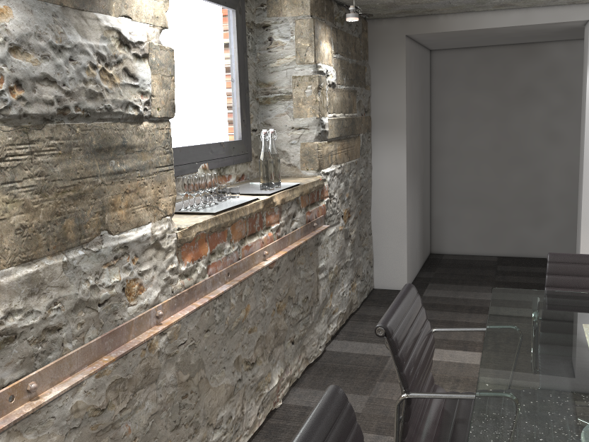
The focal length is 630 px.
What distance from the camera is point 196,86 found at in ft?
10.2

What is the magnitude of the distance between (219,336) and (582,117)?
3480 mm

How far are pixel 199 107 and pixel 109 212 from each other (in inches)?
55.0

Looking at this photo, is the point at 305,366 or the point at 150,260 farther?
the point at 305,366

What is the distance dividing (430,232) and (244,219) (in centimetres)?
395

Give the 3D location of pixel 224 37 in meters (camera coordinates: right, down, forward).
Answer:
(-0.38, -0.98, 3.38)

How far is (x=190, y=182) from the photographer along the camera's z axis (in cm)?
248

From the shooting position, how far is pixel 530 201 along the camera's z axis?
5916 millimetres

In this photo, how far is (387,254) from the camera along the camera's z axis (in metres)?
5.08

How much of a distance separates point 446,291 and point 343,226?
1.32 meters

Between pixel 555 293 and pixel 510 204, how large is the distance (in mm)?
3689

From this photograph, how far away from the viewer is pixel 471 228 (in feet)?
20.2

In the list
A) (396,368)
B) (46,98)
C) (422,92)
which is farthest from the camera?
(422,92)

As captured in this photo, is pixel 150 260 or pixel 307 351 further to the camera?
pixel 307 351

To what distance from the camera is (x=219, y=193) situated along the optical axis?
2.74m

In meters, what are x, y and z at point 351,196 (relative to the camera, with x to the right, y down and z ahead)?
(0.40, -0.17, 4.39)

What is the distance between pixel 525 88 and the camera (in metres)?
5.76

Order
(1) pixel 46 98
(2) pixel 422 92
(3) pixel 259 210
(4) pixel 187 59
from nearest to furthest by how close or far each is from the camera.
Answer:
(1) pixel 46 98 → (3) pixel 259 210 → (4) pixel 187 59 → (2) pixel 422 92

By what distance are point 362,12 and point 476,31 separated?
927mm

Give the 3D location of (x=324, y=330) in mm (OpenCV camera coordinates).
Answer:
(181, 666, 3815)

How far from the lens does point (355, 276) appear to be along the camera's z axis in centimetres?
457

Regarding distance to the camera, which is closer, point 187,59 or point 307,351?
point 187,59

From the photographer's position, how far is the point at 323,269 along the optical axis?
12.4ft
